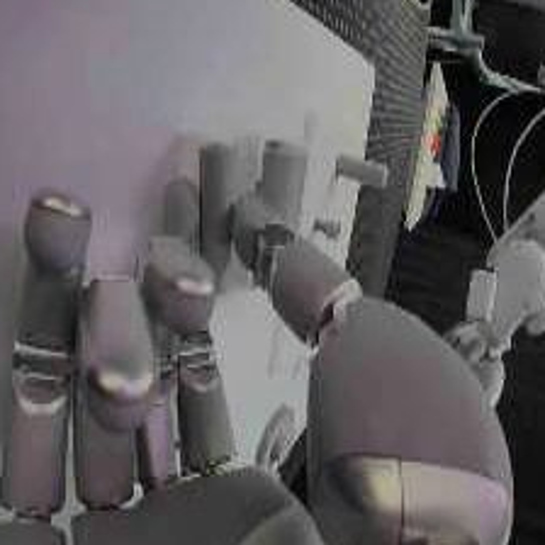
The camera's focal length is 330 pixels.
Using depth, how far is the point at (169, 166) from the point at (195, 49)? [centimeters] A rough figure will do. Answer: 4
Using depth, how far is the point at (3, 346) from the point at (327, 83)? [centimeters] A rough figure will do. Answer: 24
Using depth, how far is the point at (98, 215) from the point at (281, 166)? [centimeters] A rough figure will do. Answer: 9
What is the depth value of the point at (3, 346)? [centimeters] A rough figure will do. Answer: 8
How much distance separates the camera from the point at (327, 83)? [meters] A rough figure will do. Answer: 0.23
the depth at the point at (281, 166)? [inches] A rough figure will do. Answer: 6
